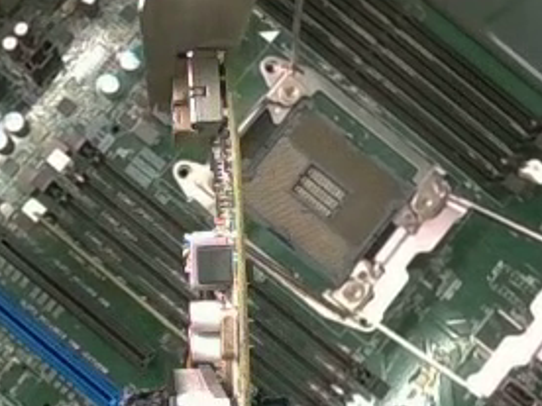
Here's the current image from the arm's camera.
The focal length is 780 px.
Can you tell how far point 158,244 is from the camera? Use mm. approximately 303 mm
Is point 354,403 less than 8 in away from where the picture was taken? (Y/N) N
